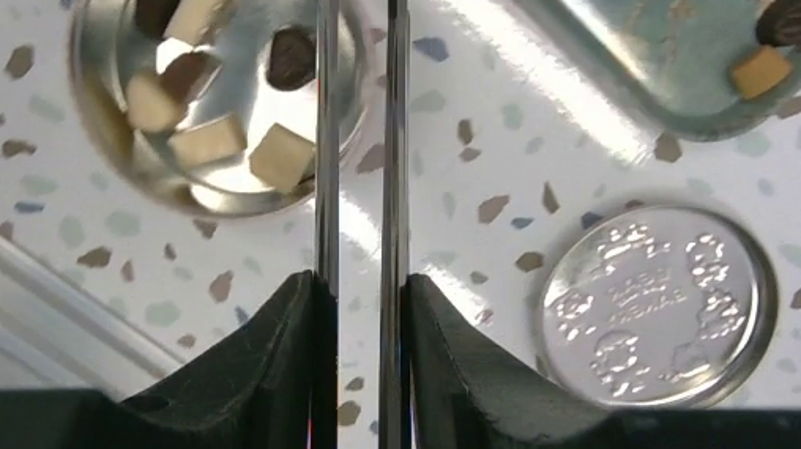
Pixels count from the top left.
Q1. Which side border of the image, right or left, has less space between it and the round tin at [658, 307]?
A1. Right

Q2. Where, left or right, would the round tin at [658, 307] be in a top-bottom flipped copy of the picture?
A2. Right

